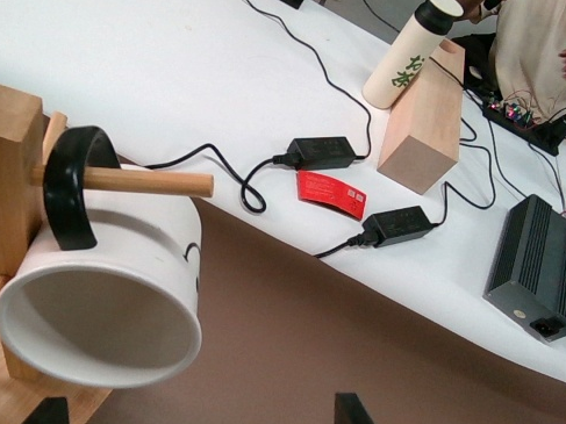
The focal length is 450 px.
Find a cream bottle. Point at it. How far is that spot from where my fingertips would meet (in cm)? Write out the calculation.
Where the fingertips would meet: at (204, 405), depth ≈ 16.4 cm
Cream bottle: at (413, 49), depth ≈ 79.4 cm
Forward = object depth - fingertip depth = 79.4 - 16.4 = 63.0 cm
Right of the fingertips ≈ 33.0 cm
Down from the fingertips ≈ -39.2 cm
Total distance = √(forward² + right² + down²) = √(63.0² + 33.0² + (-39.2)²) = 81.2 cm
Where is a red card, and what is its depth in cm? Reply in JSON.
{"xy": [331, 193], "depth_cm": 69.6}
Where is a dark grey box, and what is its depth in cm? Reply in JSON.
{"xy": [537, 267], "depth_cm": 69.0}
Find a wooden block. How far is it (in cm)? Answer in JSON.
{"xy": [423, 126], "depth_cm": 73.8}
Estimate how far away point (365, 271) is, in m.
0.65
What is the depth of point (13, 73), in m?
0.63
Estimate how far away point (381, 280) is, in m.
0.65
